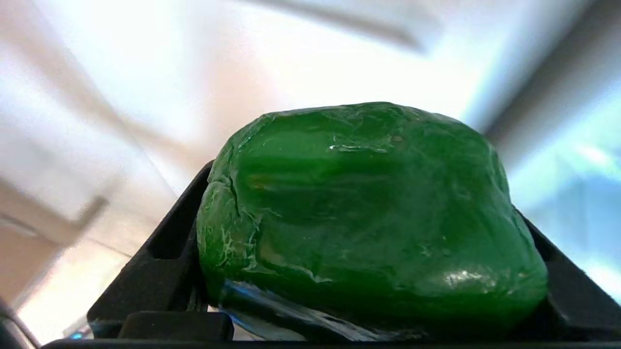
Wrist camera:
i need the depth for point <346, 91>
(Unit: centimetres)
around 33.1 cm
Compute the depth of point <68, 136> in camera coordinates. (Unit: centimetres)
around 58.4 cm
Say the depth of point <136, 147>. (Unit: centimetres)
around 55.7 cm
